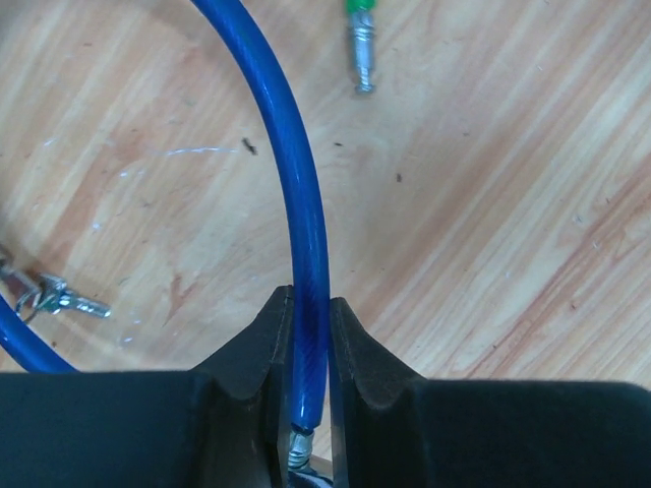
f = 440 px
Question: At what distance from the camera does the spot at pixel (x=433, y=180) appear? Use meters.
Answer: about 0.197 meters

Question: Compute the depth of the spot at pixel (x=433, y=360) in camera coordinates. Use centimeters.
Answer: about 20.8 centimeters

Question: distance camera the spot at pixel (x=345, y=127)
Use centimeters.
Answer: about 19.7 centimeters

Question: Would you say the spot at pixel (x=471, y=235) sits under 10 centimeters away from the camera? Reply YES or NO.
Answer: NO

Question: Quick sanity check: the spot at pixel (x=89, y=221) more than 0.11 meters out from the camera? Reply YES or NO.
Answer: YES

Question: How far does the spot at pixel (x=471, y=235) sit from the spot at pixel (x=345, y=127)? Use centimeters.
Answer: about 7.4 centimeters

